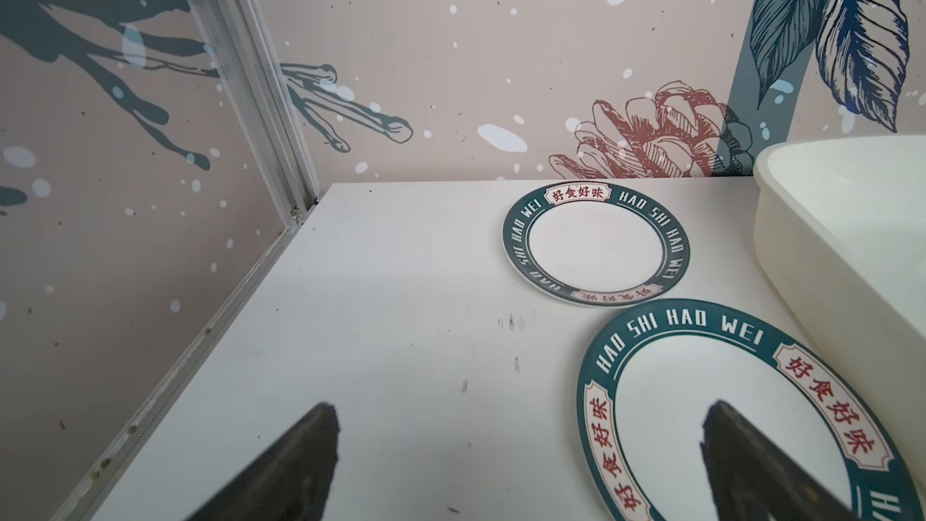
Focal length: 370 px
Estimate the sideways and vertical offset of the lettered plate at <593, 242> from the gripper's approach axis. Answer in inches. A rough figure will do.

right by 3 / down by 4

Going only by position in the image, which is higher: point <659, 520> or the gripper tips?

the gripper tips

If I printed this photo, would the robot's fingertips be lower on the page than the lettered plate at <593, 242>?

yes

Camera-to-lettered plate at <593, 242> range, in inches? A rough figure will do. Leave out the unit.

15

